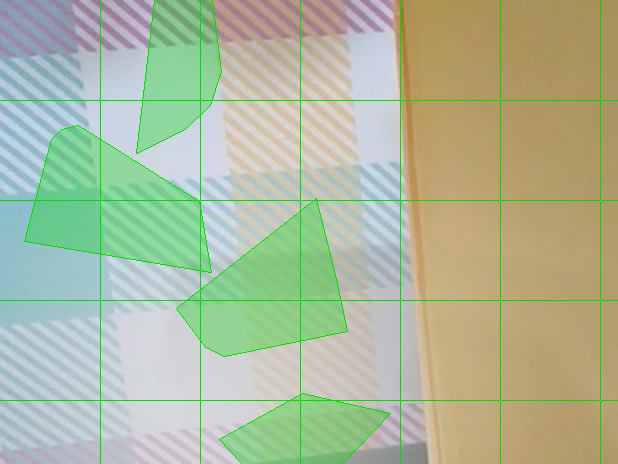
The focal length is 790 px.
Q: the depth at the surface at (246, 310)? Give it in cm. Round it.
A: 56 cm
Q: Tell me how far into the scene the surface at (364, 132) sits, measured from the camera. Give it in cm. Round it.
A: 54 cm
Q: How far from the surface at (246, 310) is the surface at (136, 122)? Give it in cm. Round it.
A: 15 cm
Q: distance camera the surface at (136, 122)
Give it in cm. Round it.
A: 54 cm
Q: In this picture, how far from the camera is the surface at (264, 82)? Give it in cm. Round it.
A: 54 cm
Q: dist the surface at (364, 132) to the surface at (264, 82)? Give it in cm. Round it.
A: 7 cm
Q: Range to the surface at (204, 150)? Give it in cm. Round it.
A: 54 cm
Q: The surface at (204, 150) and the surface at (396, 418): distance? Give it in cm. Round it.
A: 23 cm
